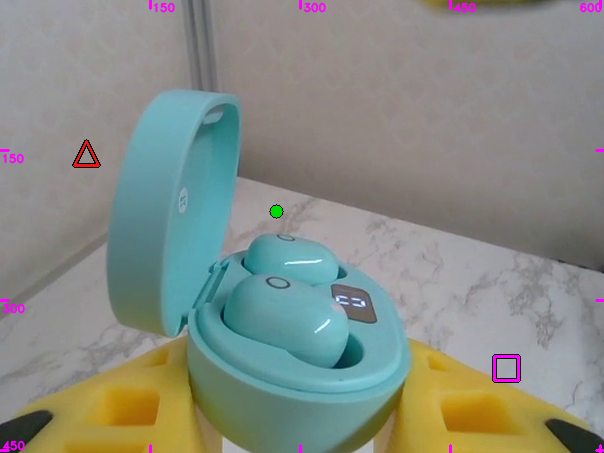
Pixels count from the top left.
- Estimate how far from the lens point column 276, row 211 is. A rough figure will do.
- 73 centimetres
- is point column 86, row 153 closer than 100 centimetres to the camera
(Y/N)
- Y
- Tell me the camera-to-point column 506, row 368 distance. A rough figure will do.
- 49 centimetres
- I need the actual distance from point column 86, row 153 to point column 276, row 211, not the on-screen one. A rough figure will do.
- 30 centimetres
